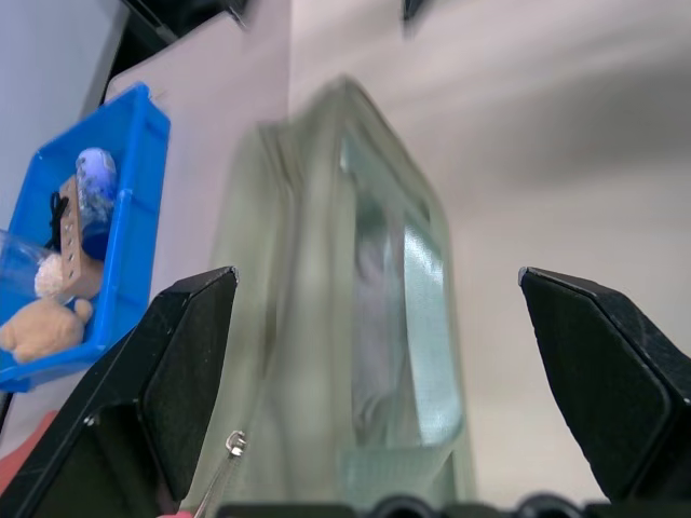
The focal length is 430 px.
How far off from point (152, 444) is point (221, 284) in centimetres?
3.8

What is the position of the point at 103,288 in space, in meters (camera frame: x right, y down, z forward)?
(-0.229, 0.027, 0.401)

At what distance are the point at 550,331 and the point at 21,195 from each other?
697 mm

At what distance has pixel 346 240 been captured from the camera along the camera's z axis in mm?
171

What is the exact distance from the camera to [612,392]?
0.230 feet

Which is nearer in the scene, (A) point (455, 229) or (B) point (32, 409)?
(A) point (455, 229)

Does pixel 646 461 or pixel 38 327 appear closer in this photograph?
pixel 646 461

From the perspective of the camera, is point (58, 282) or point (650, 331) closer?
point (650, 331)

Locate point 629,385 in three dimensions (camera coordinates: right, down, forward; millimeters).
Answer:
(45, 20, 66)

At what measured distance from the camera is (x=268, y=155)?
8.29 inches

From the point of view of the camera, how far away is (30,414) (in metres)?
0.48

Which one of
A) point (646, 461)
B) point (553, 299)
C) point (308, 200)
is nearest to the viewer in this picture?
point (646, 461)

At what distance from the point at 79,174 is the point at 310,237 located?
1.631 ft

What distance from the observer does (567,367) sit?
3.33 inches

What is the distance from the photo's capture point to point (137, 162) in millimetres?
483

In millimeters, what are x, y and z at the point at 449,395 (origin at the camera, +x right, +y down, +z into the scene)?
(61, 79, 248)

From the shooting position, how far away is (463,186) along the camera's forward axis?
32.7 cm

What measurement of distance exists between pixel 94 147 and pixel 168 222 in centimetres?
22.3

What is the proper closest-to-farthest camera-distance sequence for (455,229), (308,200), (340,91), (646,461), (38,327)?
(646,461), (308,200), (340,91), (455,229), (38,327)

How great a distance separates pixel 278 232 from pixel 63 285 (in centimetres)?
41.6

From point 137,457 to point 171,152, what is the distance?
54.3 centimetres

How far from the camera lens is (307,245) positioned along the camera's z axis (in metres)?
0.16

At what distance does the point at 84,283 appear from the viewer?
1.566ft
